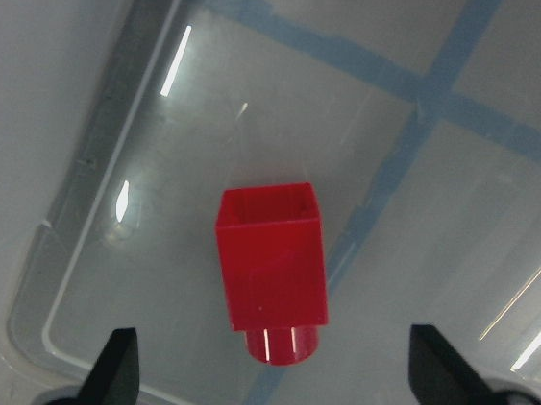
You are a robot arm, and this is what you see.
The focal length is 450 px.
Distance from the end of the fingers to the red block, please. roughly 42 mm
